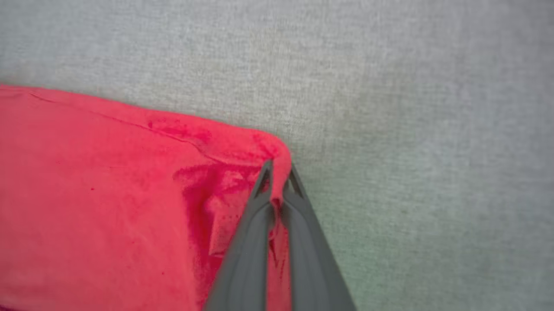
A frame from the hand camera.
- Pixel column 255, row 31 — depth in inches?
= 4.9
- Q: distance between pixel column 85, row 98 and pixel column 288, row 86 in inches?
= 5.1
- Which of pixel column 288, row 86 and pixel column 56, row 52 is at the front, depth-wise?
= pixel column 288, row 86
- Camera distance of pixel column 85, row 98 in inches?
= 5.1
- What's the z-distance of pixel column 154, row 154 from the camera in inches?
= 4.7
- Using depth, how far is pixel column 169, row 274 from pixel column 255, row 31 in inches?
= 5.9
